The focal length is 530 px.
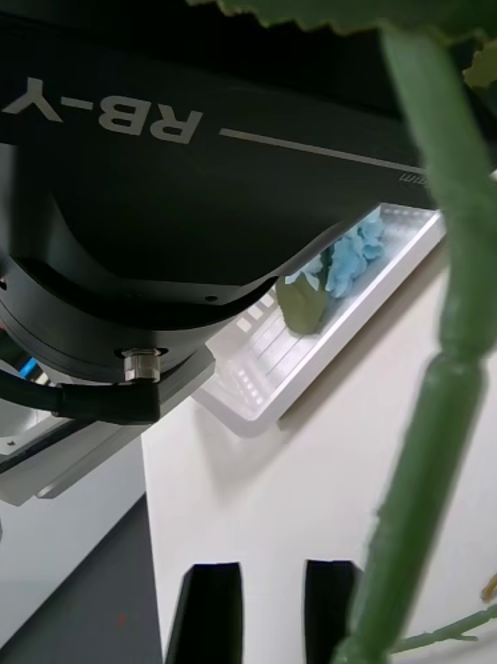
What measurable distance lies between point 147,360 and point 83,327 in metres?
0.020

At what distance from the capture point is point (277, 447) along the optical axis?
554 millimetres

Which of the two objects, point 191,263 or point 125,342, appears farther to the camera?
point 125,342

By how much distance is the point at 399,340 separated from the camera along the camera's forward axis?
1.683 feet

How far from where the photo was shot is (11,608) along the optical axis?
101.33 inches

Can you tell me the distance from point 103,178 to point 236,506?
1.630ft

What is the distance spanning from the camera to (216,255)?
10.8cm

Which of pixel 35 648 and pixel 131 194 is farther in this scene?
pixel 35 648

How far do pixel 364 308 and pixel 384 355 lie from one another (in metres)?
0.055

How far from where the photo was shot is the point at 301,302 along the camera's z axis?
64.6 centimetres

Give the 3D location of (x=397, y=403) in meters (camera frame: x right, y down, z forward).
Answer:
(0.130, 0.062, 0.453)

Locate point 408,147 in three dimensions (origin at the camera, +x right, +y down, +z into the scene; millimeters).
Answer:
(26, -30, 84)

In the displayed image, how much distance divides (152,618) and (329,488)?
68.50 inches

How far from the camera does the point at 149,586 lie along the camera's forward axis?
204.0cm

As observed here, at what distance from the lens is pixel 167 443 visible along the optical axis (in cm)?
79.2

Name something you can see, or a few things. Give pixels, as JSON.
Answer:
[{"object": "stem", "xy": [416, 503]}]

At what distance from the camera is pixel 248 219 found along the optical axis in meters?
0.099

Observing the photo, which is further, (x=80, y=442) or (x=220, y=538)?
(x=220, y=538)
